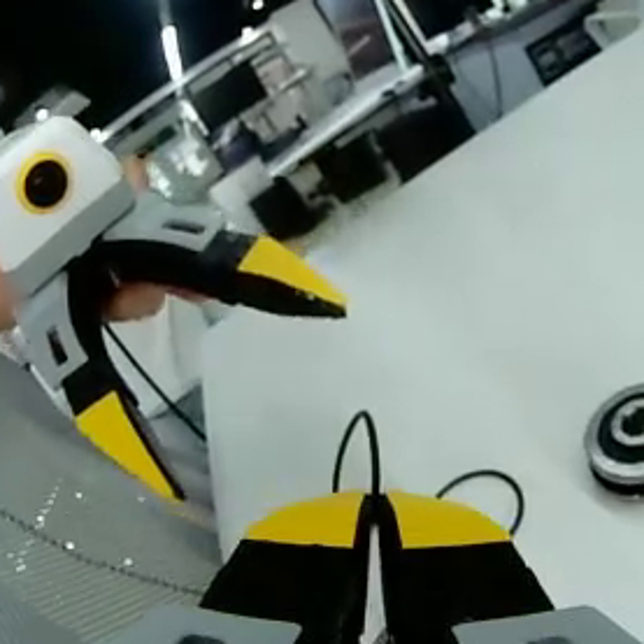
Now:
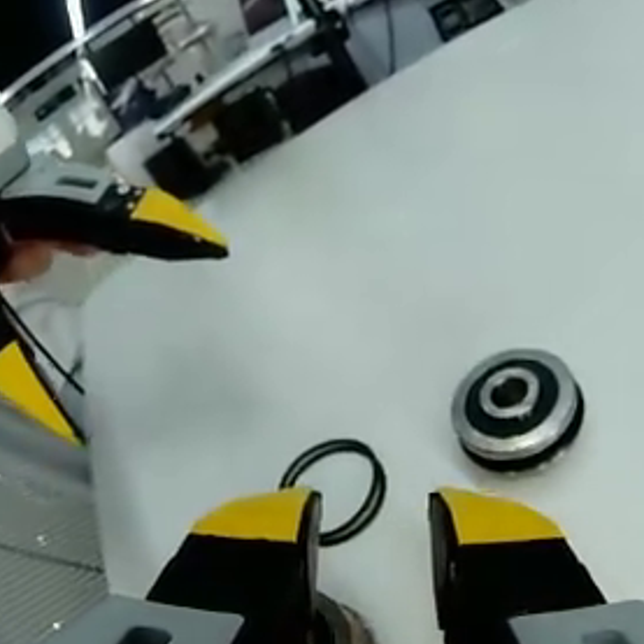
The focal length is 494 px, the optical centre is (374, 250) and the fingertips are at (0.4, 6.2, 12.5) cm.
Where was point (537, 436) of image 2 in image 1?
out of view
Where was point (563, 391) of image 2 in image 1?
out of view
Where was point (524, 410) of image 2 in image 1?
out of view
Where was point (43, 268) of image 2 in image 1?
[152, 308]
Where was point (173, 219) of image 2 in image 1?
[284, 273]
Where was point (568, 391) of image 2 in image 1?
out of view
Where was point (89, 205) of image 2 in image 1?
[195, 252]
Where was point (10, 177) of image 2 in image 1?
[113, 219]
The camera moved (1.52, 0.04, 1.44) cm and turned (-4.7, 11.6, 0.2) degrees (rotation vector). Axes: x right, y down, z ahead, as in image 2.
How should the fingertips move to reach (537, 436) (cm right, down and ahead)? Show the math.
Same point in image 1: out of view, so can't triangulate
Depth ≈ 13.2 cm
Right of the camera ≈ 4.8 cm
Down from the camera ≈ 5.4 cm
From the fingertips = (right, down, depth) - fingertips = (4.8, 5.4, 13.2) - (0.4, 6.2, 12.5) = (4.4, -0.8, 0.7) cm
Between the fingers? maybe
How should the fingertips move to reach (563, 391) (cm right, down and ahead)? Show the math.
Same point in image 1: out of view, so can't triangulate
Depth ≈ 13.9 cm
Right of the camera ≈ 5.8 cm
Down from the camera ≈ 4.3 cm
From the fingertips = (right, down, depth) - fingertips = (5.8, 4.3, 13.9) - (0.4, 6.2, 12.5) = (5.4, -1.9, 1.4) cm
Between the fingers? no
